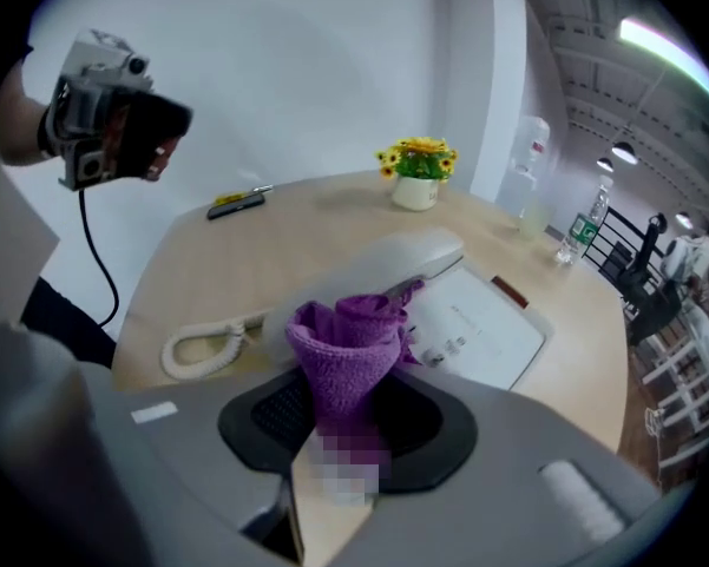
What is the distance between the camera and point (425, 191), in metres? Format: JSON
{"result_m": 0.372}

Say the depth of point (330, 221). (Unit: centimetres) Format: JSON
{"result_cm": 35.9}

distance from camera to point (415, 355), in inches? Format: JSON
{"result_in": 4.7}

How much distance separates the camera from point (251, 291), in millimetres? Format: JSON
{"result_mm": 219}

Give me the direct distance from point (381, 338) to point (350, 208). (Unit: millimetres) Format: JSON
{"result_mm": 384}

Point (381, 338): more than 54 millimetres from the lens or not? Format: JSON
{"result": true}

